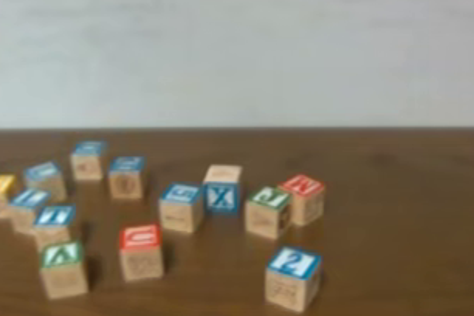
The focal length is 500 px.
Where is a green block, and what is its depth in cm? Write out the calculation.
Position in the image: (61, 254)
Edge pixels: (42, 258), (80, 251)
Size in pixels = √((80 − 42)² + (258 − 251)²) = 39 px
True size ≈ 2.8 cm
Distance from the camera = focal length × true size / size in pixels = 500 × 2.8 / 39 = 35.9 cm
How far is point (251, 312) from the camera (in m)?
0.35
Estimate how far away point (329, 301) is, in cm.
35.6
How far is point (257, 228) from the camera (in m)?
0.42
